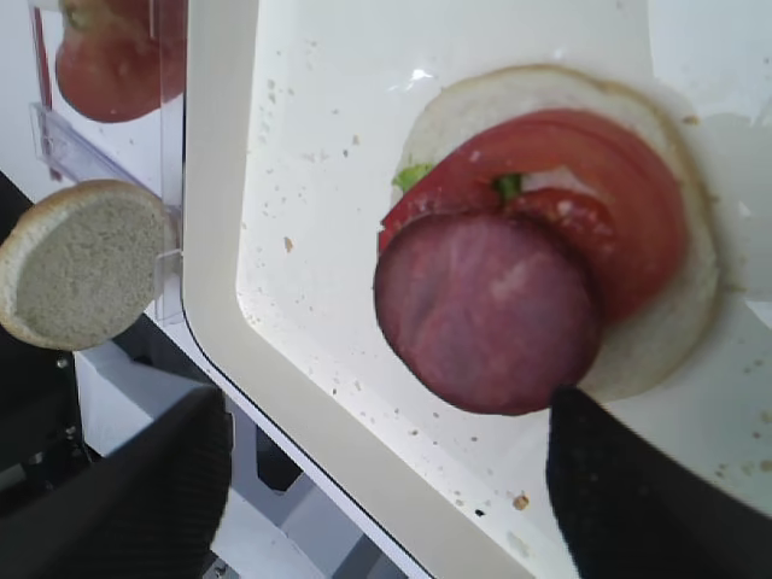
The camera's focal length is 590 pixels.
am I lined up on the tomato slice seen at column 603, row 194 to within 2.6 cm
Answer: Nope
